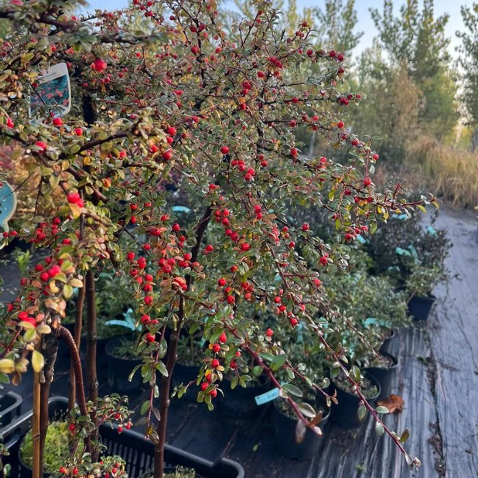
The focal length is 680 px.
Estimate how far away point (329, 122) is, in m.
1.370
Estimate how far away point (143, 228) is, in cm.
114.6
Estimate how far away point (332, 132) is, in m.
1.390
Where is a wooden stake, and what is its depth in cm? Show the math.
Position in the image: (36, 427)
Edge pixels: (36, 372), (36, 477)
Span in pixels = 477 − 372 = 105 px
Actual span ≈ 18.2 cm
Depth = focal length × actual span / span in pixels = 680 × 18.2 / 105 = 117.9 cm
